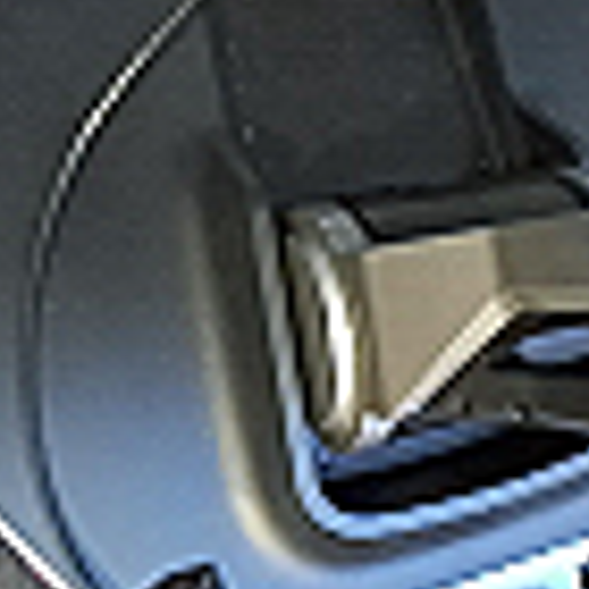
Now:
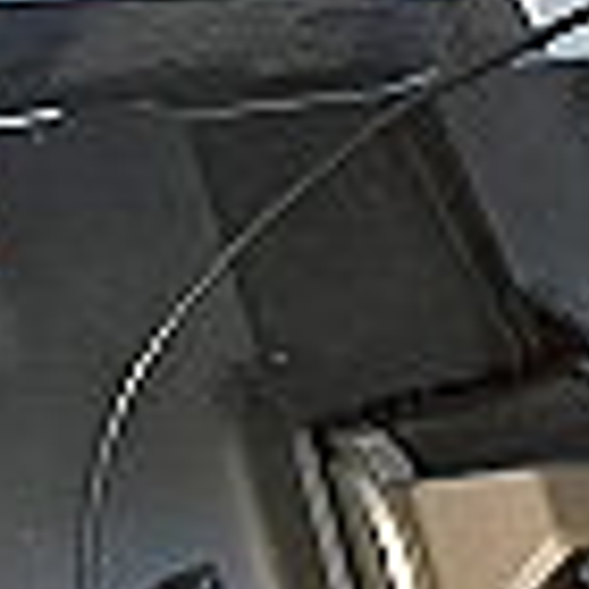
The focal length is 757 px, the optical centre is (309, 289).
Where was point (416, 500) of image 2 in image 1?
[365, 265]
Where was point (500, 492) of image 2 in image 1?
[450, 254]
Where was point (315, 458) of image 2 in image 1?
[273, 233]
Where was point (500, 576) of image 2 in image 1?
[440, 337]
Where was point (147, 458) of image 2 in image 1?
[98, 215]
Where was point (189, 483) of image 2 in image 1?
[140, 245]
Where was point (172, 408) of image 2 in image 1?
[127, 170]
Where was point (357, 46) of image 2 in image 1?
out of view
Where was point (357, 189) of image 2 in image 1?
out of view
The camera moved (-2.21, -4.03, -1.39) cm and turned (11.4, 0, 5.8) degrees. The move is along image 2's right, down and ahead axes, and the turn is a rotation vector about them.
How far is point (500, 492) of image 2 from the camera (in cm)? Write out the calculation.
In image 1: (450, 254)
Lens distortion: small
With the camera's turn undone = (450, 254) rotated by (-11.4, 0, -5.8) degrees = (455, 391)
Shift in y = 391 - 492 = -101 px
Pixels from centre = 391 - 289 = 102 px
Depth = (focal length * move down - pixels from centre * move ahead) / shift = (757 * (-4.03) - 102 * (-1.39)) / (-101) = (-3050.71 - (-141.78)) / (-101) = -2908.93 / (-101) = 28.8 cm
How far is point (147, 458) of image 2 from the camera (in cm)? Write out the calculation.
In image 1: (98, 215)
Lens distortion: small
With the camera's turn undone = (98, 215) rotated by (-11.4, 0, -5.8) degrees = (99, 388)
Shift in y = 388 - 458 = -70 px
Pixels from centre = 388 - 289 = 99 px
Depth = (focal length * move down - pixels from centre * move ahead) / shift = (757 * (-4.03) - 99 * (-1.39)) / (-70) = (-3050.71 - (-137.61)) / (-70) = -2913.1 / (-70) = 41.6 cm
